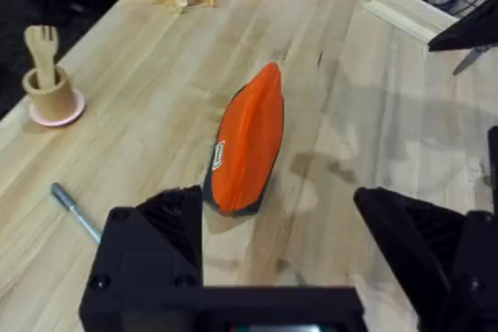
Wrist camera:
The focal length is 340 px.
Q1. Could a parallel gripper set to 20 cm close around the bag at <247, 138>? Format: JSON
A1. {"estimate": true}

